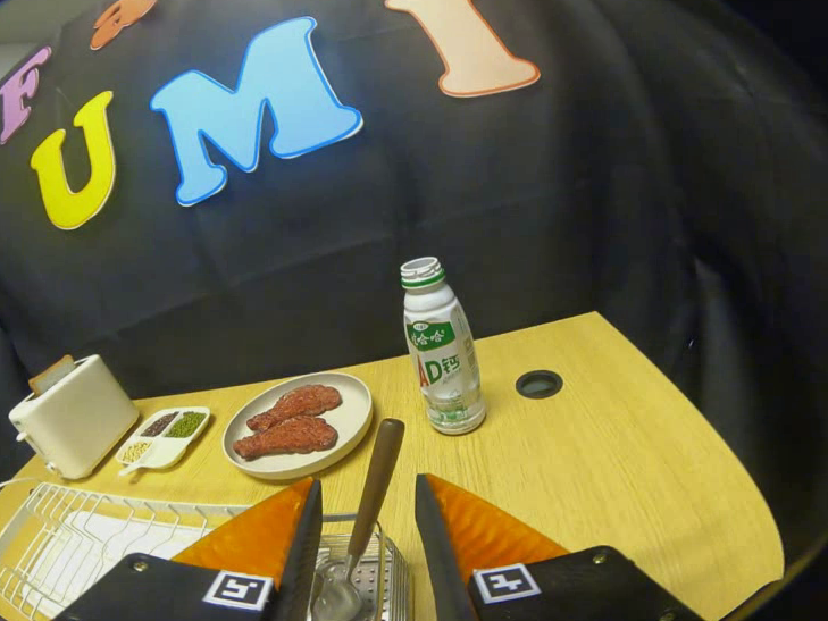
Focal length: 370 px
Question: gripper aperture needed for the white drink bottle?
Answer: Around 5.7 centimetres

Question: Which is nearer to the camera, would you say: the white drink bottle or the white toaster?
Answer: The white drink bottle

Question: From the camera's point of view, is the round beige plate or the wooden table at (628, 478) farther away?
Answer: The round beige plate

